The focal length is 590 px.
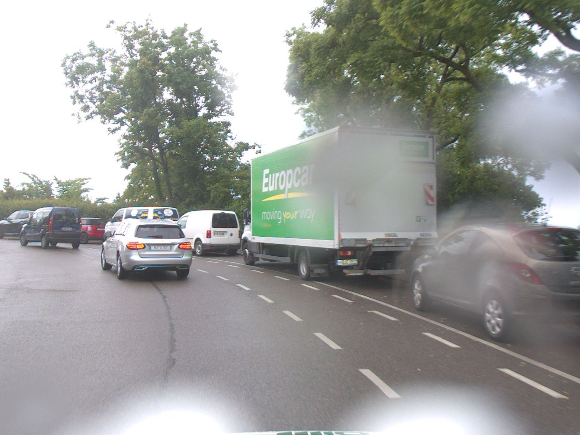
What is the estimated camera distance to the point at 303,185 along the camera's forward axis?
14.5 m

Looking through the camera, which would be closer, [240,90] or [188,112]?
[188,112]

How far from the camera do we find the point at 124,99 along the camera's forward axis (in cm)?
3461

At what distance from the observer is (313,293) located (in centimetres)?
1219

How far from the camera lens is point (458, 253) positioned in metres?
9.59

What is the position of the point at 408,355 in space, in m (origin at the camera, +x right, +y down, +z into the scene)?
(1.37, 1.52, 6.74)

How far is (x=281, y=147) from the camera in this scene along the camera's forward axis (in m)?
15.9

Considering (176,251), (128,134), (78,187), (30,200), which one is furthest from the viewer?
(30,200)

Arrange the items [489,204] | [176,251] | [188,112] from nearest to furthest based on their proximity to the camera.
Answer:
1. [176,251]
2. [489,204]
3. [188,112]

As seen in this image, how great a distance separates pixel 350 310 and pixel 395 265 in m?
3.88

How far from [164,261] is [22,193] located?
38.2 meters

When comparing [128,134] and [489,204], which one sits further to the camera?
[128,134]

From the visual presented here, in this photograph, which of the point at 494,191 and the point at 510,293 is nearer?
the point at 510,293

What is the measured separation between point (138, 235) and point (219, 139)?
64.0ft

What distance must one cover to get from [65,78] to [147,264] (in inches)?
1046

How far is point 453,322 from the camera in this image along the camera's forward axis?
8.95 m

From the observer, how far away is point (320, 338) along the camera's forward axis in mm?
7627

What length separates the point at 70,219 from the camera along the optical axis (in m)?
26.3

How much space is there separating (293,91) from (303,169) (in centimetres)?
296

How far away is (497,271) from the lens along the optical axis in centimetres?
772

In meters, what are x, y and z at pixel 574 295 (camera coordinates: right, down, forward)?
(3.29, 0.86, 6.75)

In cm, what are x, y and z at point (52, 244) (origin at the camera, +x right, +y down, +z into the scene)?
(-1057, 115, 2610)

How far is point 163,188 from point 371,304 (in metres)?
32.4
